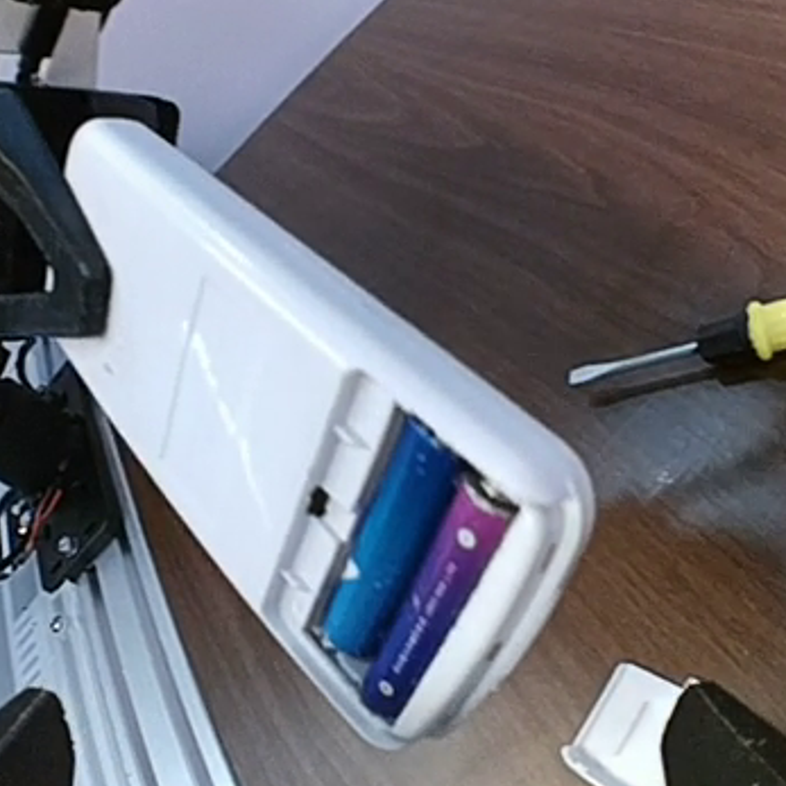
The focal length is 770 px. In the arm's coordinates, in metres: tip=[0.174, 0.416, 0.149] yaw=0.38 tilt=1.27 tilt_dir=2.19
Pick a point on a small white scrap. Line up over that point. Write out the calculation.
Small white scrap: at (614, 753)
Where the gripper would land: (397, 749)
Gap right in the image ≈ -0.017 m, ignoring height (the point only appears right of the landing spot because of the viewpoint)
Gap up in the image ≈ 0.020 m
Image right, in the arm's axes = (cos(yaw), sin(yaw)) = (cos(0.38), sin(0.38)) = (0.929, 0.371)
Image up, in the arm's axes = (-sin(yaw), cos(yaw)) = (-0.371, 0.929)
Move = gap right * image right + gap up * image up = -0.017 * (0.929, 0.371) + 0.020 * (-0.371, 0.929) = (-0.023, 0.012) m
New position = tip + move = (0.174, 0.416) + (-0.023, 0.012) = (0.151, 0.428) m
Distance to move = sqrt((-0.023)^2 + 0.012^2) = 0.026 m
Lined up before moving (within 0.02 m)? 0.026 >= 0.02, so no
